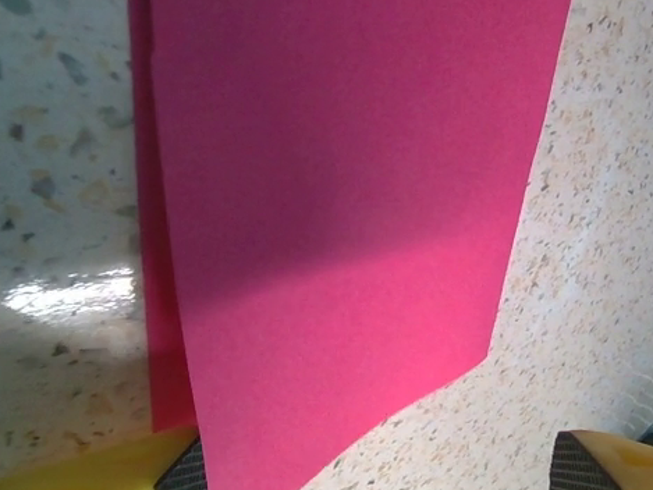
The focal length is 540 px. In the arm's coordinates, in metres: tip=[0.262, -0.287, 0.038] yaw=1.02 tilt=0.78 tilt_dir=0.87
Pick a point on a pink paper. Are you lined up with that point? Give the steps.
Pink paper: pixel (354, 70)
Where the gripper would land if lowered vertically: (294, 371)
Offset right in the image ≈ 0.018 m
Offset up in the image ≈ 0.056 m
Image right, in the arm's axes = (cos(yaw), sin(yaw)) = (cos(1.02), sin(1.02)) = (0.523, 0.852)
Image up, in the arm's axes = (-sin(yaw), cos(yaw)) = (-0.852, 0.523)
Move = offset right × image right + offset up × image up = 0.018 × (0.523, 0.852) + 0.056 × (-0.852, 0.523) = (-0.038, 0.045) m
Target = tip + move = (0.262, -0.287) + (-0.038, 0.045) = (0.224, -0.242) m
Length of the move = √((-0.038)² + 0.045²) = 0.059 m
Lined up (within 0.02 m)? 0.059 ≥ 0.02, so no
